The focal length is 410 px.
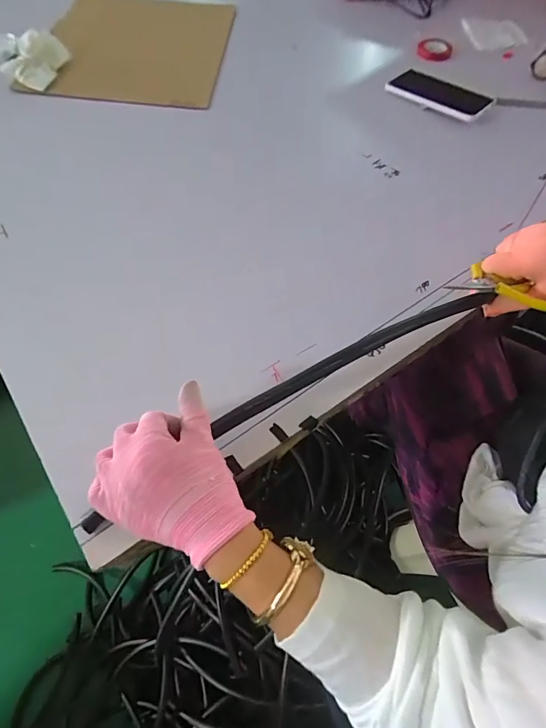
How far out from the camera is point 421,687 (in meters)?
0.25

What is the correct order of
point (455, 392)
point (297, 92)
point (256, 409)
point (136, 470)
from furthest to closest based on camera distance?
point (297, 92) > point (455, 392) > point (256, 409) > point (136, 470)

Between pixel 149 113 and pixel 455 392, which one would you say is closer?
pixel 455 392

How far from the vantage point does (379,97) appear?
73.9 cm

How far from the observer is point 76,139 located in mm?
650

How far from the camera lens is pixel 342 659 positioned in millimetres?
264

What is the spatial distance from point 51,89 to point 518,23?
0.89 meters

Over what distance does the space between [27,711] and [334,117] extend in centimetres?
123.4

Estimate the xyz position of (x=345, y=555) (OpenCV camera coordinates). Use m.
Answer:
(0.124, 0.327, 0.692)

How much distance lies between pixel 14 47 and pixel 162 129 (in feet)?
0.85

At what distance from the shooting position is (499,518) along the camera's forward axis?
1.306 feet

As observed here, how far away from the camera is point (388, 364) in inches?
16.11

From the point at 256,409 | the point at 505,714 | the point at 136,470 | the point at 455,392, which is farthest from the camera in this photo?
the point at 455,392

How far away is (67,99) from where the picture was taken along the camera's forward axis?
60.9 cm

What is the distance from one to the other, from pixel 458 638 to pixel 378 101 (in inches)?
31.97

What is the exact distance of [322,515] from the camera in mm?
726

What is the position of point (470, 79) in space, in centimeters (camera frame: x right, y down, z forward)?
(35.4, -51.1, 72.7)

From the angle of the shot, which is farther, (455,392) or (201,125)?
(201,125)

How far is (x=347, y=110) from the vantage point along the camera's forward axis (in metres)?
0.75

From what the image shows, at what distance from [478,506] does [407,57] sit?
2.635ft

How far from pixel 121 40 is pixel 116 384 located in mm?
533

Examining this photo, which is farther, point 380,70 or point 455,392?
point 380,70

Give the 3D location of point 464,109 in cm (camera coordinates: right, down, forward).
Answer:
(29.6, -39.3, 62.6)
